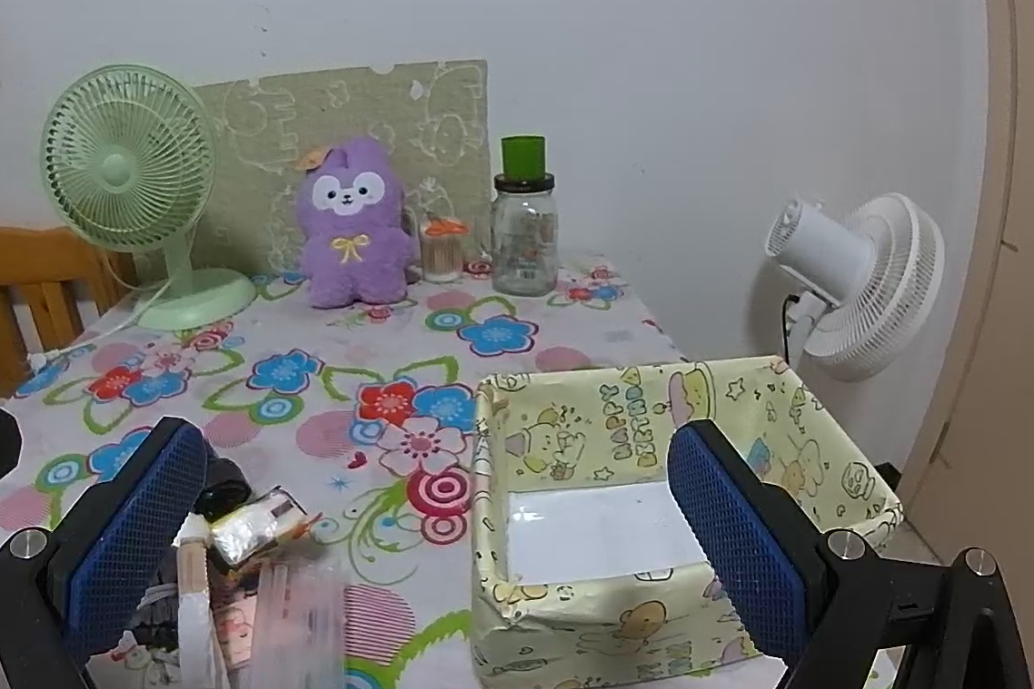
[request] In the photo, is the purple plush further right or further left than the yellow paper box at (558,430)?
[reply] left
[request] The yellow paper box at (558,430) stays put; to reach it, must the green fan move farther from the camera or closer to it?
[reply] closer
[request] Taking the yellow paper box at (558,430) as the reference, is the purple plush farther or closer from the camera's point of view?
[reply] farther
